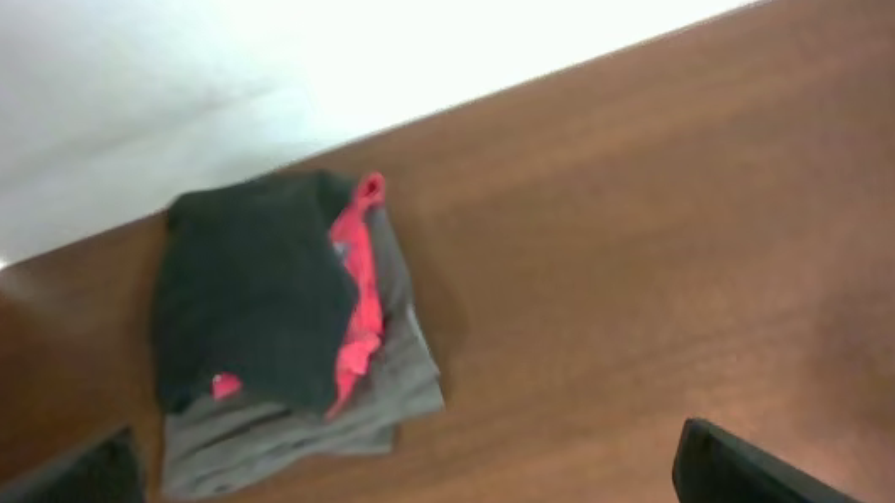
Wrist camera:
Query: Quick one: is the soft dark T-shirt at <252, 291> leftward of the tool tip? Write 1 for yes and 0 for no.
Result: 1
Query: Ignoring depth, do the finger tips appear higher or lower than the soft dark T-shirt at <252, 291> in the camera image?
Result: lower
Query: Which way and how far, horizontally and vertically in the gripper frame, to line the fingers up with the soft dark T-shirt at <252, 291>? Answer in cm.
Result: left by 13.9; down by 16.3
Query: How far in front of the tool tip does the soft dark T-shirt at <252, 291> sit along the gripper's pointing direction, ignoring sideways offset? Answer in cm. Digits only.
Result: 34.2
